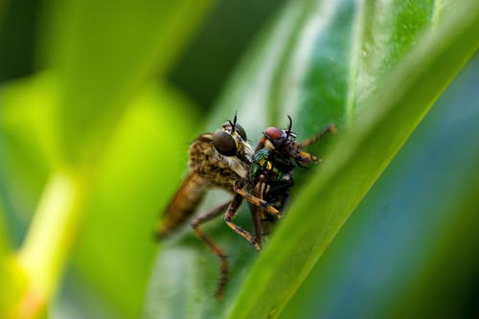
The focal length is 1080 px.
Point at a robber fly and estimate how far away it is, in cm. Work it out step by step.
Position in the image: (206, 174)
Edges: (216, 293), (235, 115)
Size in the image = sqrt((235 - 216)**2 + (293 - 115)**2) = 179 px
Actual size ~ 1.4 cm
Distance = focal length * actual size / size in the image = 1080 * 1.4 / 179 = 8.4 cm
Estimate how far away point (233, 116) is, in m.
0.08
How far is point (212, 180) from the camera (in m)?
0.09
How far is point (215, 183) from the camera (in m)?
0.09
